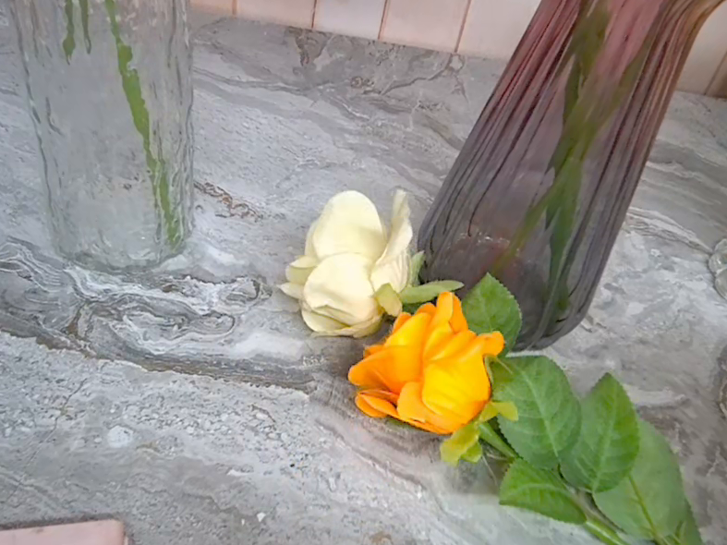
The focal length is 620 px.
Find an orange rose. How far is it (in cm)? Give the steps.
Position in the image: (420, 375)
Opposite edges: (388, 336), (478, 412)
Size in the image = sqrt((478 - 388)^2 + (412 - 336)^2) = 118 px
Actual size: about 5.0 cm
Depth = focal length * actual size / size in the image = 620 * 5.0 / 118 = 26.3 cm
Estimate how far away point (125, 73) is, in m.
0.25
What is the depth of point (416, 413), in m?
0.27
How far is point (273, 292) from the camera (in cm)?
33.5
